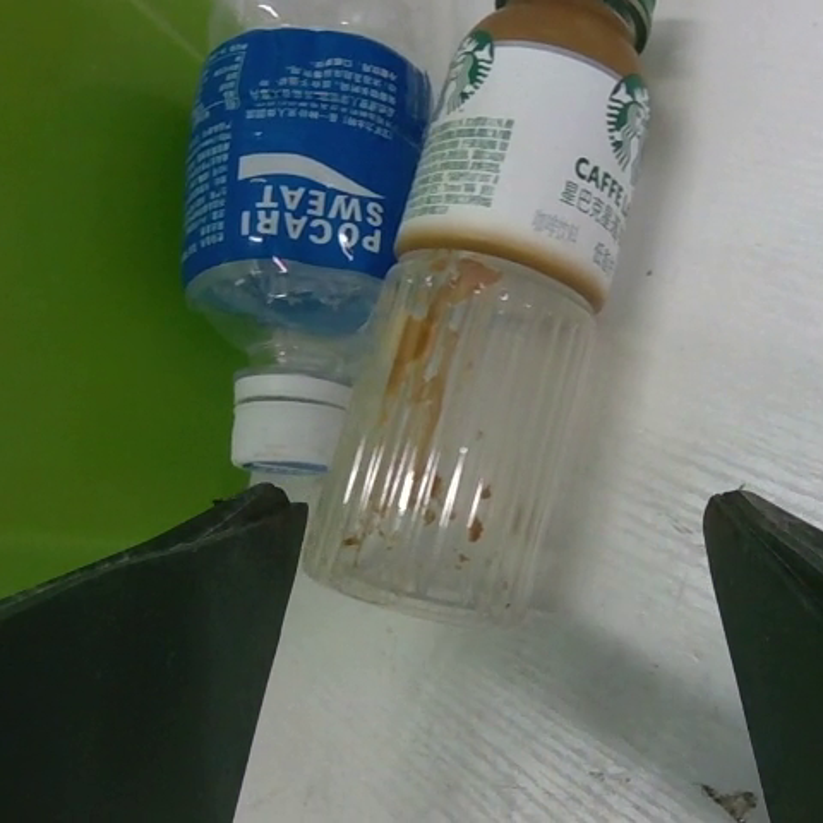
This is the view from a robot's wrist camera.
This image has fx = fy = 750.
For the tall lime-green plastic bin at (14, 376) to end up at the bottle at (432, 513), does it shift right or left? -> Right
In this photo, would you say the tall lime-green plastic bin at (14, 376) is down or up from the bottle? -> Up
